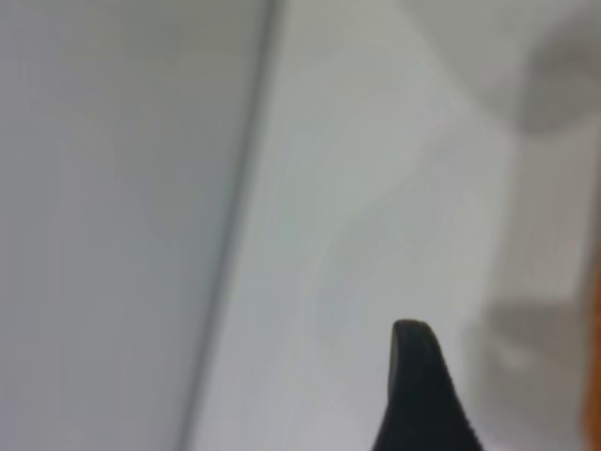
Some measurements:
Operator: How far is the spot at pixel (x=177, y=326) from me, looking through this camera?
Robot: around 49.3 cm
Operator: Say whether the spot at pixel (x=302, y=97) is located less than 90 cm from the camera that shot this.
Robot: yep
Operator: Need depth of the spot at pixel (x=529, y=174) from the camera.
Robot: around 30.0 cm
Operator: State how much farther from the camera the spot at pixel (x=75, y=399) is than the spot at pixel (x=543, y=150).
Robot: around 14.4 cm
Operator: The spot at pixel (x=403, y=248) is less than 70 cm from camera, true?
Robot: yep
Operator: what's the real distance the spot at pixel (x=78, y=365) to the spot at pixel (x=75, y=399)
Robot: around 2.8 cm
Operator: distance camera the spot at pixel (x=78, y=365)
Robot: around 43.5 cm
